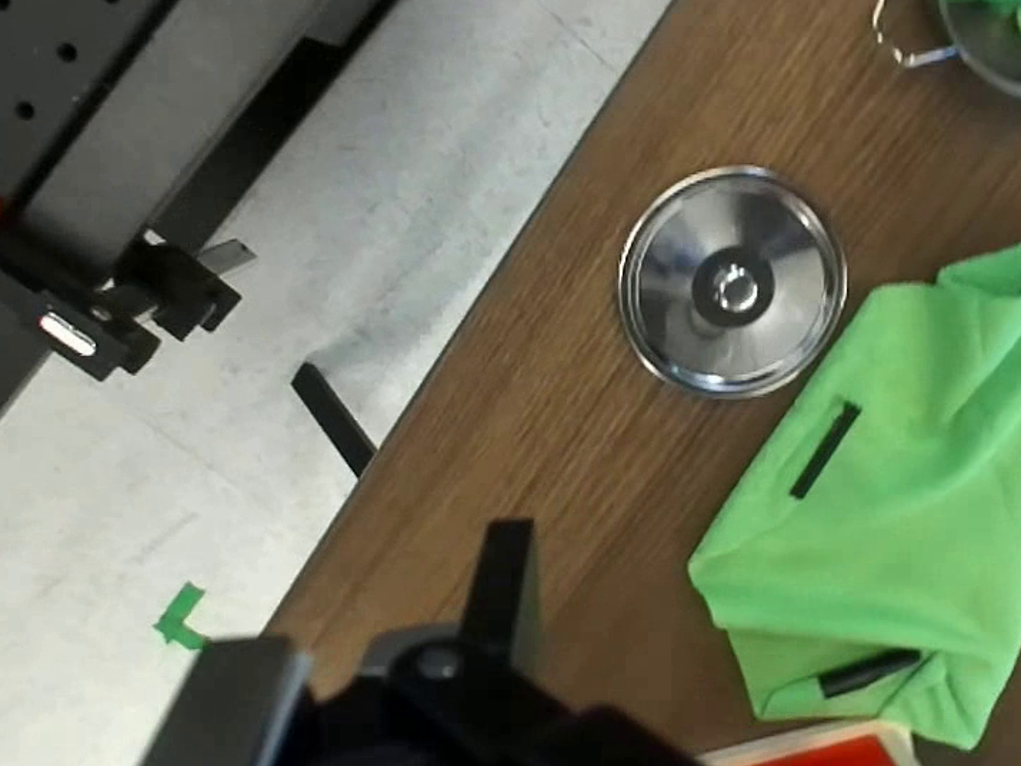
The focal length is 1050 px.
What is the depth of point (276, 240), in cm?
104.4
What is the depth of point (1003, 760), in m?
0.54
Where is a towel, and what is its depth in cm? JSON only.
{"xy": [867, 556], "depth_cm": 48.1}
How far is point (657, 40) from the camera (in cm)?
40.9
